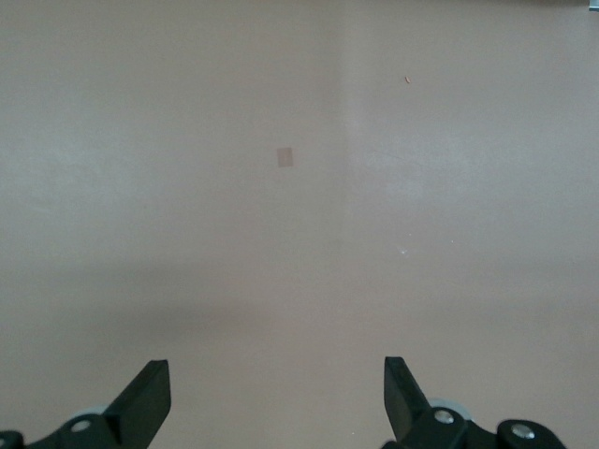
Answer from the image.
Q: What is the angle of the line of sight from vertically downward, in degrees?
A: 4
